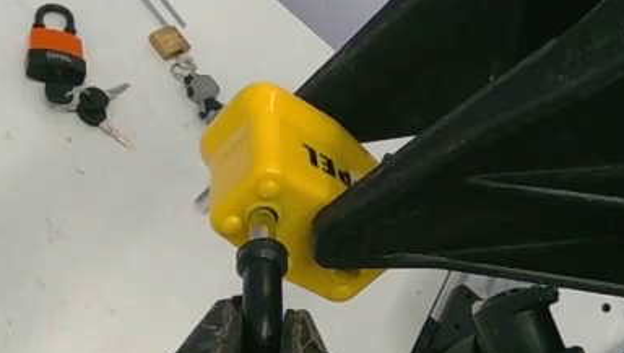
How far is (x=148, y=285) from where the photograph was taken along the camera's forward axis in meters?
0.526

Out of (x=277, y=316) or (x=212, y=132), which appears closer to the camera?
(x=277, y=316)

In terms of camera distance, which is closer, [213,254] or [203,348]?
[203,348]

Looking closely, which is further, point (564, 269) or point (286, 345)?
point (564, 269)

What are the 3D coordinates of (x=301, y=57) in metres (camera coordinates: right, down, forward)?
(-0.012, -0.122, 0.749)

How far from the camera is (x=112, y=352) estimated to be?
1.590 ft

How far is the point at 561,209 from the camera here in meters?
0.154

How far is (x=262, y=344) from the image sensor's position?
12.9 cm

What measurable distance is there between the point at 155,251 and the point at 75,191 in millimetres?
76

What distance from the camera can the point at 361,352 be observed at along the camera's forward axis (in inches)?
23.37

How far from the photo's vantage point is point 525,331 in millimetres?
504

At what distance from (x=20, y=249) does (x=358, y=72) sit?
1.264ft

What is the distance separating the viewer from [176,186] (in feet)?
1.923

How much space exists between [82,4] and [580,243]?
1.882ft

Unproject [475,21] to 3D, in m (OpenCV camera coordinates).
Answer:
(0.040, -0.038, 0.180)

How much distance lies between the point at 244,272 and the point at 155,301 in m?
0.400

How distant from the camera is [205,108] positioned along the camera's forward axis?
63.5 cm

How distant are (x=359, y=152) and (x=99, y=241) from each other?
1.272 ft

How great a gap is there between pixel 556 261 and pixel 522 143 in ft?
0.109

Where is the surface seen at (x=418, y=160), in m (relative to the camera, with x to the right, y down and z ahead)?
(0.021, -0.003, 0.144)

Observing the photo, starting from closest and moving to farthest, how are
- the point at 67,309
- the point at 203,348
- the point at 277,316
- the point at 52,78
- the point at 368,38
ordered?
the point at 203,348
the point at 277,316
the point at 368,38
the point at 67,309
the point at 52,78

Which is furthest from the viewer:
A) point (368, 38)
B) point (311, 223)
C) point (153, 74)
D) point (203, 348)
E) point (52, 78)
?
point (153, 74)

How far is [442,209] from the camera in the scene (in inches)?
5.90
